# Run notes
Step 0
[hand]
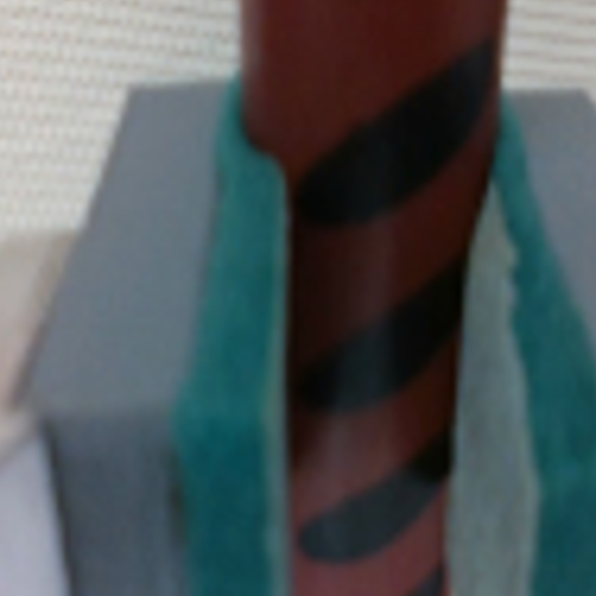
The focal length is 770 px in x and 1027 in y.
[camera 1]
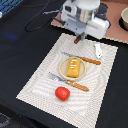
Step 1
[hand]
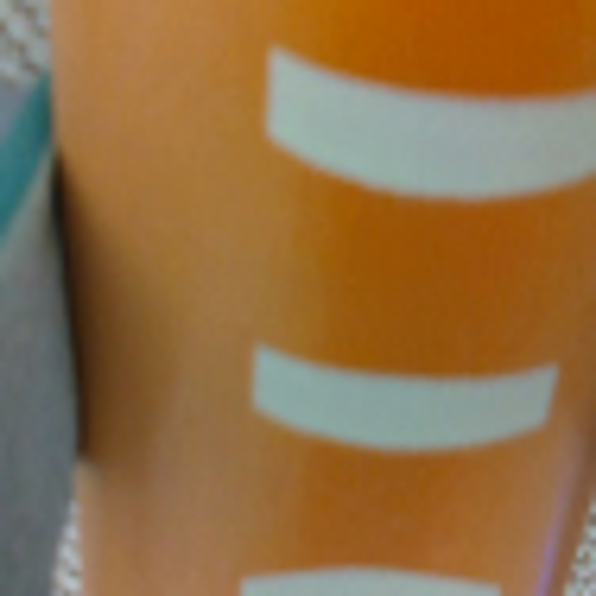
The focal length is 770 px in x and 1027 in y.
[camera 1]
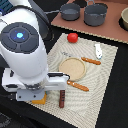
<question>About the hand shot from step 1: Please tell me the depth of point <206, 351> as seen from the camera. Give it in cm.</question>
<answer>Maybe 6.1 centimetres.</answer>
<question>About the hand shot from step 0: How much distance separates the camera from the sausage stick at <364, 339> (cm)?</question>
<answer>About 6.9 centimetres from the camera.</answer>
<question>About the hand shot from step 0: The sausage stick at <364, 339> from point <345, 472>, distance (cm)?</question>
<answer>Best guess: 1.1 centimetres.</answer>
